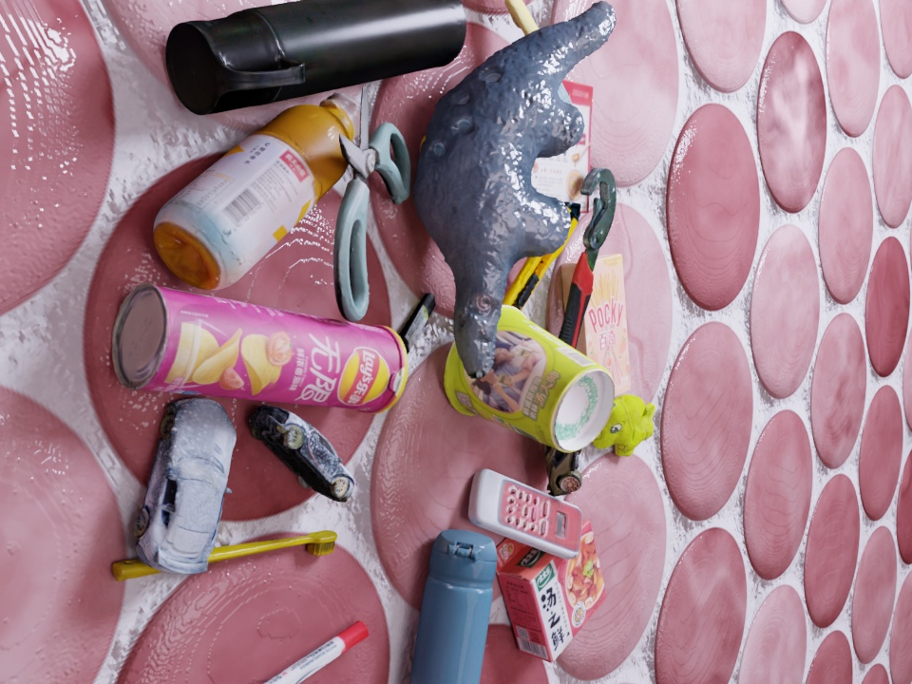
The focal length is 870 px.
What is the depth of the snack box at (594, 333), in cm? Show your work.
Edge pixels: (605, 256), (616, 395)
Actual span across the view ≈ 15.4 cm
Span in pixels = √((616 − 605)² + (395 − 256)²) = 139 px
Distance = focal length × actual span ÷ span in pixels = 870 × 15.4 ÷ 139 = 96.4 cm
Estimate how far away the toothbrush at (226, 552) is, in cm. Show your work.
Edge pixels: (111, 572), (336, 538)
Actual span across the view ≈ 16.8 cm
Span in pixels = √((336 − 111)² + (572 − 538)²) = 228 px
Distance = focal length × actual span ÷ span in pixels = 870 × 16.8 ÷ 228 = 64.1 cm
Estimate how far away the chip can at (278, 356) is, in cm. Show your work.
Edge pixels: (112, 334), (407, 366)
Actual span across the view ≈ 21.1 cm
Span in pixels = √((407 − 112)² + (366 − 334)²) = 297 px
Distance = focal length × actual span ÷ span in pixels = 870 × 21.1 ÷ 297 = 61.8 cm
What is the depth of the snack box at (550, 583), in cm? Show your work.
Edge pixels: (588, 521), (548, 661)
Actual span across the view ≈ 15.1 cm
Span in pixels = √((588 − 548)² + (661 − 521)²) = 146 px
Distance = focal length × actual span ÷ span in pixels = 870 × 15.1 ÷ 146 = 90.0 cm
